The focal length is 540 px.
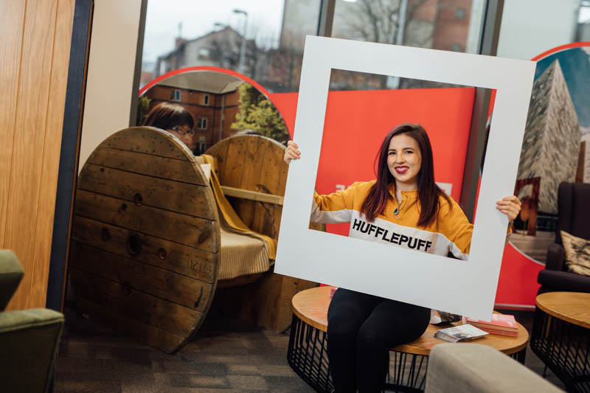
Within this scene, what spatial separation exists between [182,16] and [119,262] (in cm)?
169

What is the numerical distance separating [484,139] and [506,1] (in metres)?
1.04

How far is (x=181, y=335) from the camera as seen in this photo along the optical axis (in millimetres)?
2596

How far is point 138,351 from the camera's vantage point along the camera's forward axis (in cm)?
266

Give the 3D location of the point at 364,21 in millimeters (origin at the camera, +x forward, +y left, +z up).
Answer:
(3908, -508, 1273)

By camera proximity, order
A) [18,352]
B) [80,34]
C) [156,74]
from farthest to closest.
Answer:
1. [156,74]
2. [80,34]
3. [18,352]

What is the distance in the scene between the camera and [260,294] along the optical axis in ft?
10.7

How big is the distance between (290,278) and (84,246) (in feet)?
3.85

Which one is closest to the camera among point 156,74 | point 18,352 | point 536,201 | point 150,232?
point 18,352

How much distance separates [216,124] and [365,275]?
217 centimetres

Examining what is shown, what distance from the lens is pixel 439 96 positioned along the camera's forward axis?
13.1ft

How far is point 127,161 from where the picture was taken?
110 inches

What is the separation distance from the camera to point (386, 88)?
383 centimetres

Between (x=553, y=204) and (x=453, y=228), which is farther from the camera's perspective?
(x=553, y=204)

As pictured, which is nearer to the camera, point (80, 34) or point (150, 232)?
point (80, 34)

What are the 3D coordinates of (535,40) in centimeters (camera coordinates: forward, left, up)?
(402, -181, 117)

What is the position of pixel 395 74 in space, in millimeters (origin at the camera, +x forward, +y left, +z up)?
(1805, -339, 412)

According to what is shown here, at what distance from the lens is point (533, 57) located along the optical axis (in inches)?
159

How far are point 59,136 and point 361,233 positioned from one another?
1072 mm

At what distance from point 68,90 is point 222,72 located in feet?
6.59

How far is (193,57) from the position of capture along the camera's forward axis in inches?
141

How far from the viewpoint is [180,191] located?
2598mm

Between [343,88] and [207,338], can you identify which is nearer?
[207,338]
